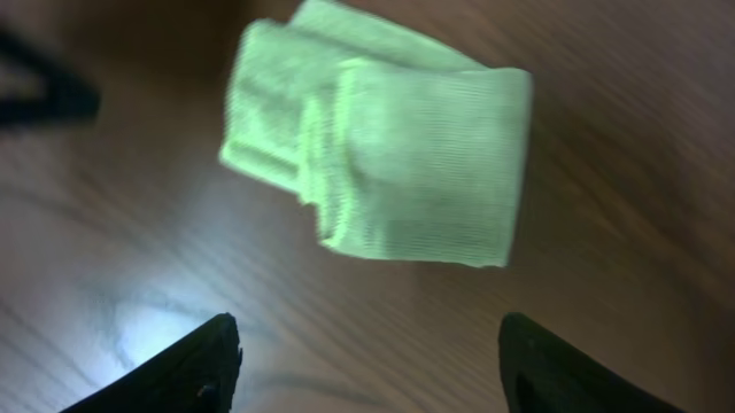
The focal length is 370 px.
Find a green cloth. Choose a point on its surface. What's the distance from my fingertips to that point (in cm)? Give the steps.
Where the fingertips would meet: at (363, 341), depth ≈ 9.5 cm
Green cloth: at (379, 125), depth ≈ 20.7 cm
Forward = object depth - fingertip depth = 20.7 - 9.5 = 11.2 cm
Right of the fingertips ≈ 0.9 cm
Down from the fingertips ≈ -7.9 cm
Distance = sqrt(forward^2 + right^2 + down^2) = sqrt(11.2^2 + 0.9^2 + (-7.9)^2) = 13.7 cm
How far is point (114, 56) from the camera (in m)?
0.224
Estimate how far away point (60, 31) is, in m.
0.222
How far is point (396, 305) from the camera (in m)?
0.236
